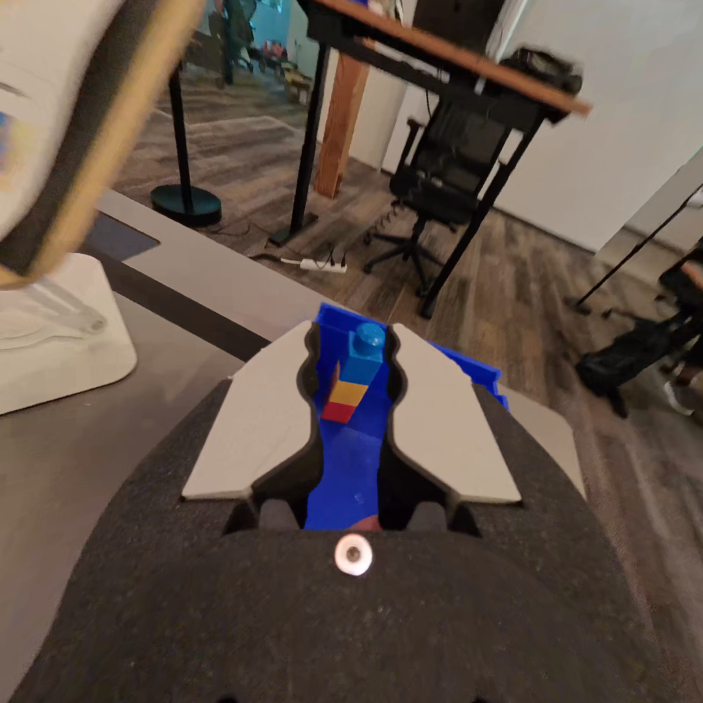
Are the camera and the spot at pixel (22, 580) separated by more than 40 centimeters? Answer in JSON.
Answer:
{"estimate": false}
